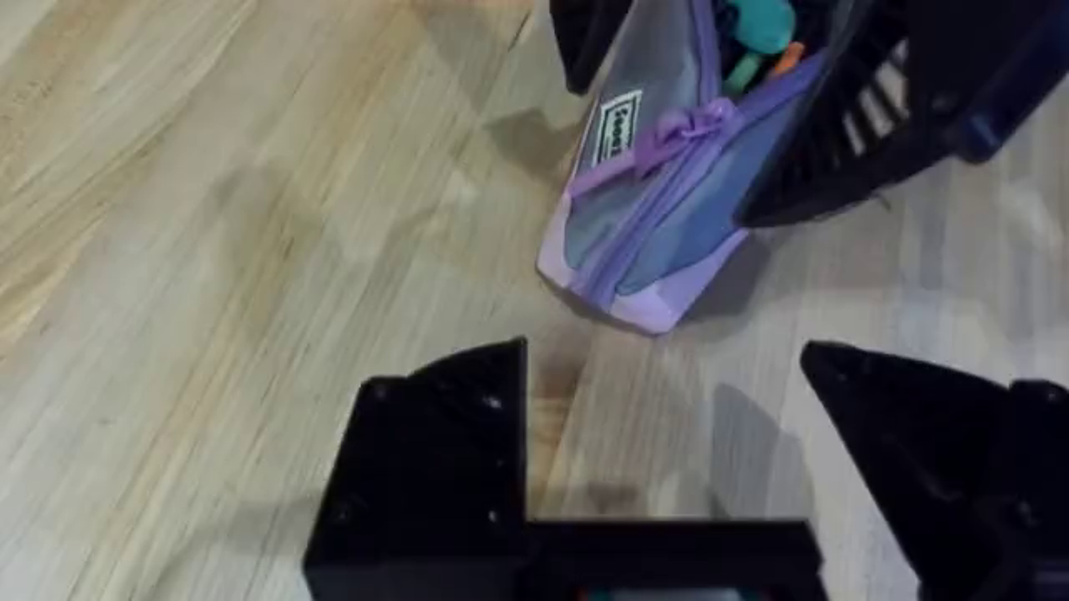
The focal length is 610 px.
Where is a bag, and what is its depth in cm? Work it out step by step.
Pixel: (643, 236)
Endpoints: (605, 311), (719, 55)
Size in the image = √((719 − 605)² + (311 − 55)²) = 280 px
Physical size ≈ 10.8 cm
Depth = focal length × physical size ÷ size in the image = 610 × 10.8 ÷ 280 = 23.5 cm
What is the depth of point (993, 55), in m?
0.138
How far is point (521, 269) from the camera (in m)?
0.288
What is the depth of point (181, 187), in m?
0.286
